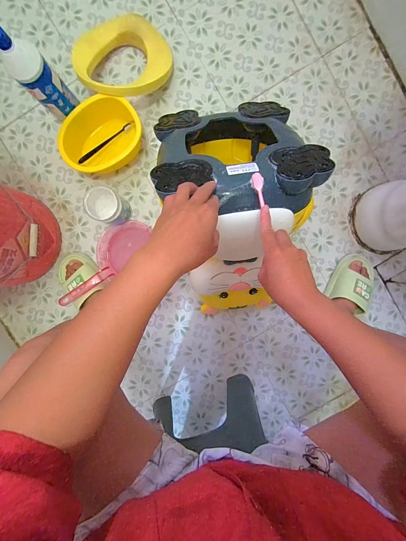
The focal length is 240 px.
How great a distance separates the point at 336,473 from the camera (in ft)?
1.041

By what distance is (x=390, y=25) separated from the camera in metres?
0.654

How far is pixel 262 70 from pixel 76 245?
0.741 meters

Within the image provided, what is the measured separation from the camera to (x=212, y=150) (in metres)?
0.652

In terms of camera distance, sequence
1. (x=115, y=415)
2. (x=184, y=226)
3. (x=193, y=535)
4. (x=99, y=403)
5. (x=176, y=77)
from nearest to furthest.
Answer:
(x=193, y=535) → (x=99, y=403) → (x=184, y=226) → (x=115, y=415) → (x=176, y=77)

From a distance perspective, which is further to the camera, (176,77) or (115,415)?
(176,77)

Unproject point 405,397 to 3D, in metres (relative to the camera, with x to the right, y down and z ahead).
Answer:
(0.198, 0.124, 0.232)

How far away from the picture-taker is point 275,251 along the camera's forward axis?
316 mm

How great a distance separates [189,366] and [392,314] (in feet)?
2.122

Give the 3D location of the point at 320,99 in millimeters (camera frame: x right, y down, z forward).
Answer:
(342, -497, 688)

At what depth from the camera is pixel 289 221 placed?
41.2cm

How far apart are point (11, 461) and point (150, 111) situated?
2.580 ft

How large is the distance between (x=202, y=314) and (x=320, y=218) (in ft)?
1.487

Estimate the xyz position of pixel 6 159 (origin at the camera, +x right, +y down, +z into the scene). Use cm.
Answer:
(-56.9, -32.1, 68.5)

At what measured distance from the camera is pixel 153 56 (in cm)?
64.5

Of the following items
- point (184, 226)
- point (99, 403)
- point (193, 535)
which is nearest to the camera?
point (193, 535)

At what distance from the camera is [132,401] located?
0.743 metres

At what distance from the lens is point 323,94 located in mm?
689

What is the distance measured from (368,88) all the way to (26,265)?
1.057 metres

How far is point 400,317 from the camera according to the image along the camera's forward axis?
28.88 inches

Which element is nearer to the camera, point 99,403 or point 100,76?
point 99,403

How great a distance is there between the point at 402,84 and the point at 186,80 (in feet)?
2.067
